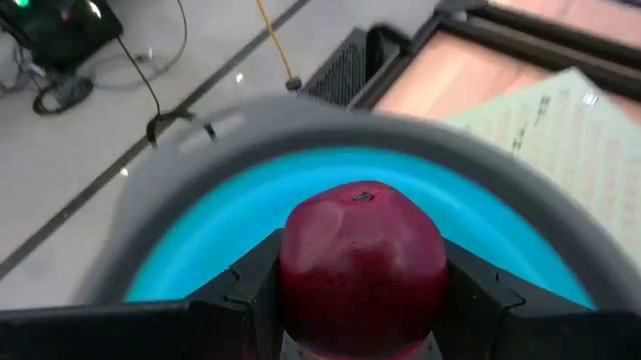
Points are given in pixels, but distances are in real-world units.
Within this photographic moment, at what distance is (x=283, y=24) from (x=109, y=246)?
201.9cm

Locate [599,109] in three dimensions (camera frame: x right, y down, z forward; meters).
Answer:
(0.197, -0.053, 0.229)

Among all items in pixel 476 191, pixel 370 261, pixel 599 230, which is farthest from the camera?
pixel 476 191

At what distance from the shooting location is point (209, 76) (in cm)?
175.8

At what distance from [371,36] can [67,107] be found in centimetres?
193.6

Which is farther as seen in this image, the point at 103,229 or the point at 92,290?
the point at 103,229

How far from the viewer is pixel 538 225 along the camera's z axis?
12.5 cm

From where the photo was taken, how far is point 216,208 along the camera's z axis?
0.15 meters

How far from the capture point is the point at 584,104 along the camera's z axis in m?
0.23

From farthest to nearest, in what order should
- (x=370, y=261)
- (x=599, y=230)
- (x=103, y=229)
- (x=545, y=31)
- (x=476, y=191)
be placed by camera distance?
1. (x=103, y=229)
2. (x=545, y=31)
3. (x=476, y=191)
4. (x=599, y=230)
5. (x=370, y=261)

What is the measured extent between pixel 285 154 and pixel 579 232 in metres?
0.12

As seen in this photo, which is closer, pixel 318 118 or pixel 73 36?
pixel 318 118

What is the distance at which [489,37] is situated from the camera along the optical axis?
465 millimetres

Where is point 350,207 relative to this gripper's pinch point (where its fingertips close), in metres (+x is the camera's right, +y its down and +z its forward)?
(-0.003, -0.013, -0.029)

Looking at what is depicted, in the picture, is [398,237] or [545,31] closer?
[398,237]

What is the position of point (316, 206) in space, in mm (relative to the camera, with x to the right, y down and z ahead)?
(-2, 6, 85)

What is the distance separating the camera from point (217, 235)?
0.509 ft

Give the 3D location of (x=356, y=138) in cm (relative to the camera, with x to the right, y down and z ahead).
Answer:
(1.5, -2.0, 14.8)

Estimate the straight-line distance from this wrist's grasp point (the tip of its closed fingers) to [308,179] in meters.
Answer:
0.06

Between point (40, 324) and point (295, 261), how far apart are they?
50 millimetres

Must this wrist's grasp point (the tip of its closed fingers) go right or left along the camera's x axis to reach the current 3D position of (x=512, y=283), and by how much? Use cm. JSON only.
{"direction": "right", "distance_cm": 2.9}

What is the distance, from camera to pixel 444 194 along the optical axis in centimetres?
14.8

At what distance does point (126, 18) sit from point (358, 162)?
255.6 cm

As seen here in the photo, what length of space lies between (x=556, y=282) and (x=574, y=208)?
0.03 meters

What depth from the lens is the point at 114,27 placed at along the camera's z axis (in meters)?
1.96

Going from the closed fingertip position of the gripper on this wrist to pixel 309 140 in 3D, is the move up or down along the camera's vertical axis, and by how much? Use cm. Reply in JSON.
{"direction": "up", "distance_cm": 3.9}

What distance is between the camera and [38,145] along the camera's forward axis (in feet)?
5.41
